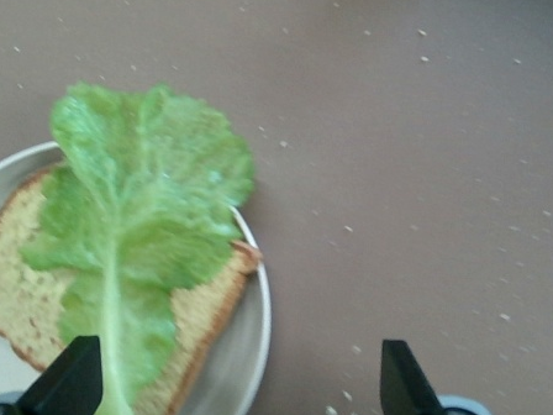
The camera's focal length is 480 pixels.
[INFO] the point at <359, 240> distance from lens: 301 mm
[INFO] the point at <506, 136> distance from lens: 313 mm
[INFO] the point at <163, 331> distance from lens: 251 mm
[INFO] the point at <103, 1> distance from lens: 314 mm
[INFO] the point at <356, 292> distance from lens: 297 mm
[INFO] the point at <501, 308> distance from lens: 299 mm
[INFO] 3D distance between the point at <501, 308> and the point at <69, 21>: 336 mm
